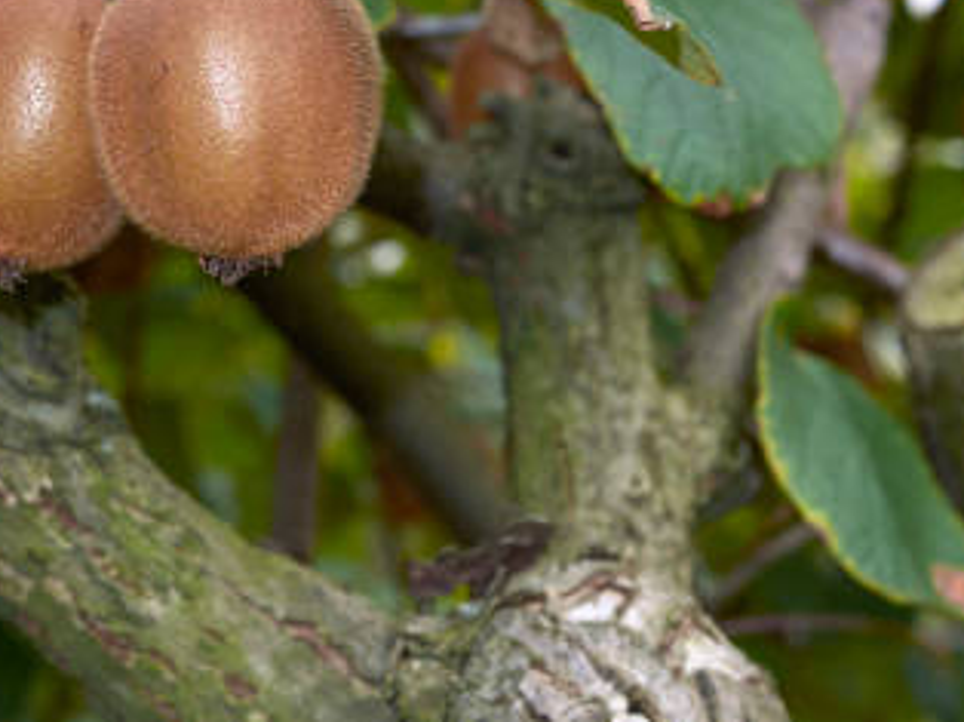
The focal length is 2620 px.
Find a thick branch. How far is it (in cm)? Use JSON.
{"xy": [391, 400], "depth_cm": 74.2}
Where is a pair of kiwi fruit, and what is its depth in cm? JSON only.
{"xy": [145, 115], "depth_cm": 46.1}
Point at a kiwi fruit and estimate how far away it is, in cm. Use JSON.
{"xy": [237, 102], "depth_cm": 45.8}
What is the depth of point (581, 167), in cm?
63.3
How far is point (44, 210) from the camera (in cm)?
48.3
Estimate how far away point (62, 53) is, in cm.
48.2
